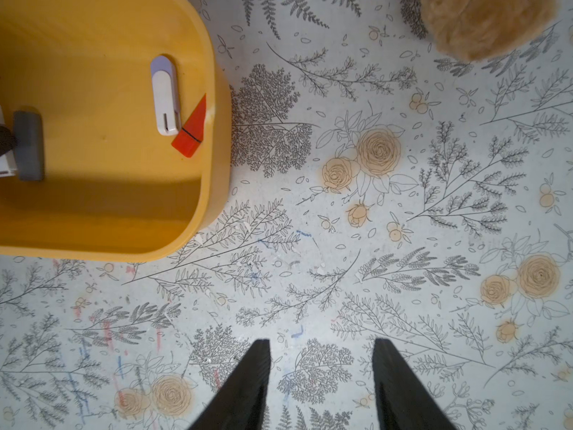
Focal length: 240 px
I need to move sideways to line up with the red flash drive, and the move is 11.6 cm to the left.
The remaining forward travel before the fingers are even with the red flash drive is 14.6 cm.
